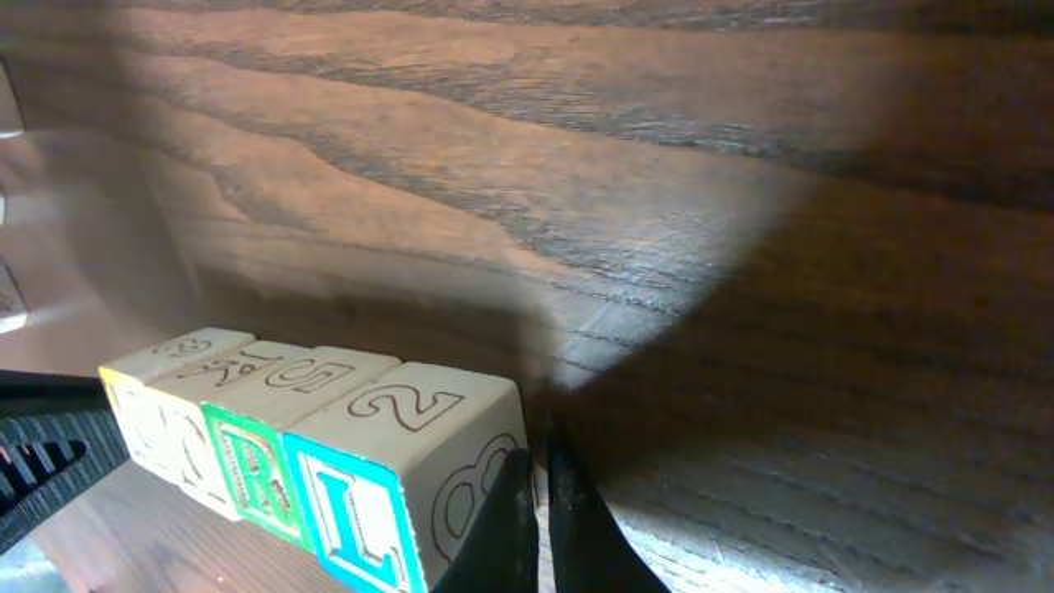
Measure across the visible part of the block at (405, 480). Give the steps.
Physical size: about 4.1 cm
Edges: (305, 512), (525, 443)
Size in the image = sqrt((525 - 305)^2 + (512 - 443)^2) = 231 px
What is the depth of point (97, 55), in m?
0.15
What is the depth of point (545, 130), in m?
0.08
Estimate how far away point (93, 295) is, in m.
0.22
